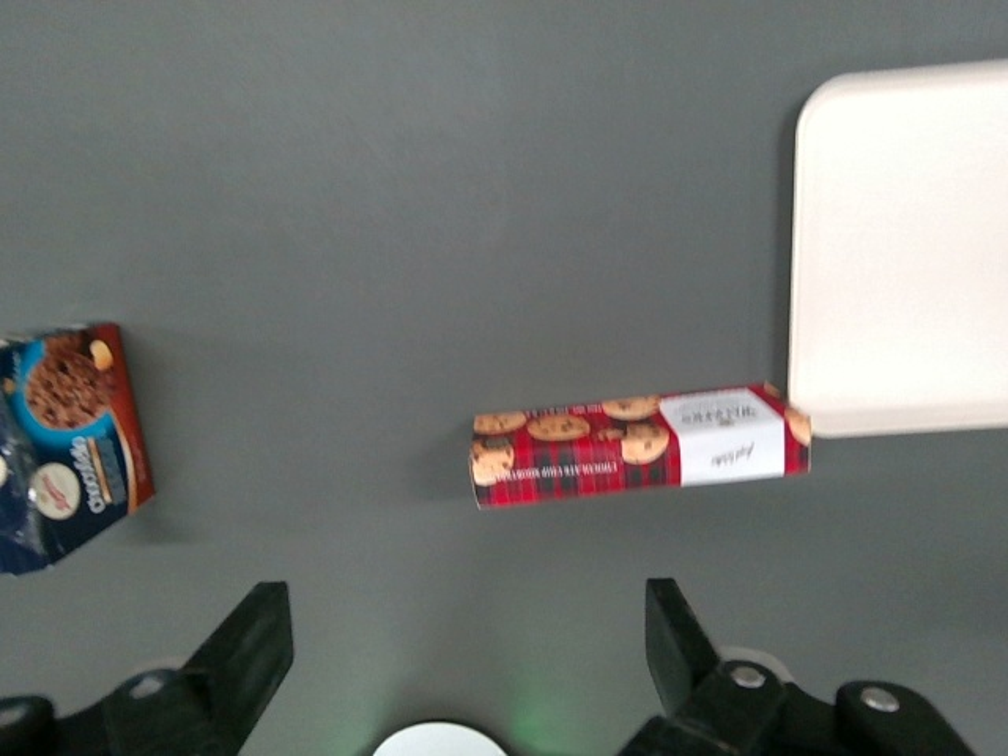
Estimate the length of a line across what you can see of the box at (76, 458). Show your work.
Actual span ≈ 16.1 cm
Opposite edges: (76, 328), (76, 547)
Span in pixels = 547 - 328 = 219 px
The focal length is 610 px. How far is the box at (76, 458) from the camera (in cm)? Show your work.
Depth = focal length × actual span / span in pixels = 610 × 16.1 / 219 = 44.8 cm
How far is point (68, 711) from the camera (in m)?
0.59
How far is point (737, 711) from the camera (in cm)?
9.4
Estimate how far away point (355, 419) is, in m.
0.51
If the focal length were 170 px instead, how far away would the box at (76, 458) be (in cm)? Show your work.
Depth = focal length × actual span / span in pixels = 170 × 16.1 / 219 = 12.5 cm
